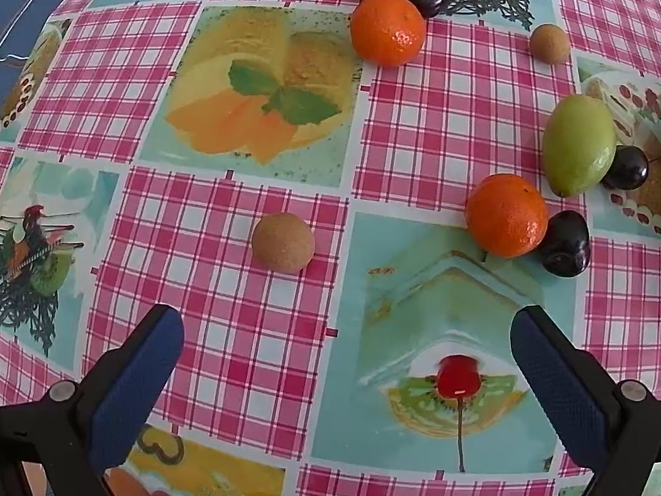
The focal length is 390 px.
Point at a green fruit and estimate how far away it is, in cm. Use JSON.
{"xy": [579, 136], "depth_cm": 15.3}
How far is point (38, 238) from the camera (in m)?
0.181
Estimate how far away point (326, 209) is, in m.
0.181
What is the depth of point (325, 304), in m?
0.167
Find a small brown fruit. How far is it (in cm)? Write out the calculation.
Pixel: (282, 241)
Opposite edges: (250, 243), (314, 243)
Apparent span = 314 - 250 = 64 px
Actual span: about 2.7 cm
Distance from the camera = focal length * actual span / apparent span = 390 * 2.7 / 64 = 16.5 cm
